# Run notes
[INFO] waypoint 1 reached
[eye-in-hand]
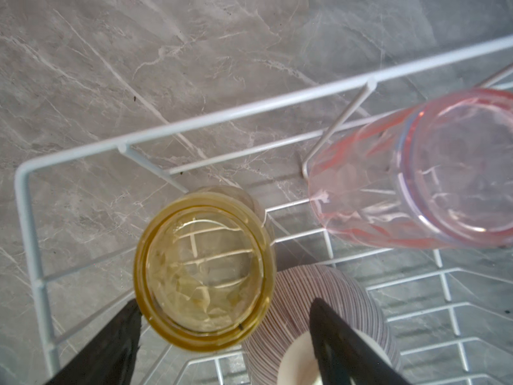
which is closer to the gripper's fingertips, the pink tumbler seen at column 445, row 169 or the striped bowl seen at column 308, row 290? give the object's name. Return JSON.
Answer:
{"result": "striped bowl"}
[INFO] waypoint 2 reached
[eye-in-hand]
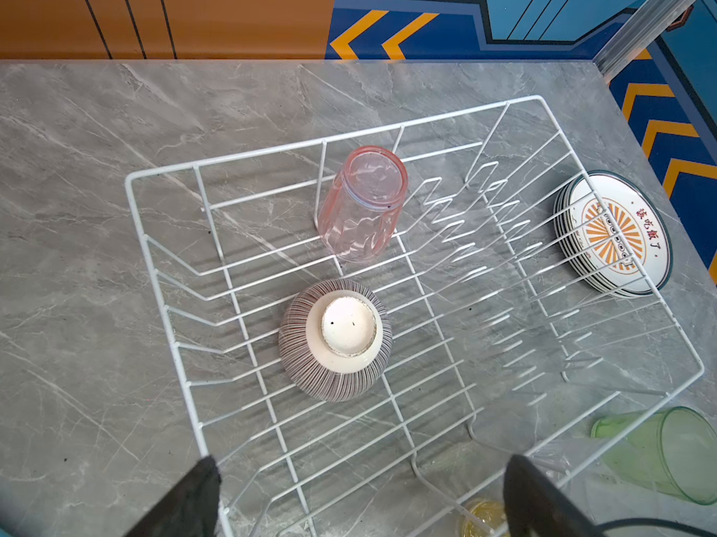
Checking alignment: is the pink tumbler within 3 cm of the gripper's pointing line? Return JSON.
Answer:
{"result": true}
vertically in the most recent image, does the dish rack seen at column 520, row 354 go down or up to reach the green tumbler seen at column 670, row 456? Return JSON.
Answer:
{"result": "down"}
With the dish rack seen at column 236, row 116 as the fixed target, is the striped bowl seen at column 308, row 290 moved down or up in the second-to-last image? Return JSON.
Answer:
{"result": "up"}
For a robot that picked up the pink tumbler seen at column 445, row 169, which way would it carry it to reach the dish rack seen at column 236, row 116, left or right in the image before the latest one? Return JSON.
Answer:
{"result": "left"}
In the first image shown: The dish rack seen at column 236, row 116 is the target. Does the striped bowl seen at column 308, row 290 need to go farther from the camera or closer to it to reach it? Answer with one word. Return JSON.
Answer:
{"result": "closer"}
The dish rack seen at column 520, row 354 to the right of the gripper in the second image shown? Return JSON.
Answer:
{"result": true}
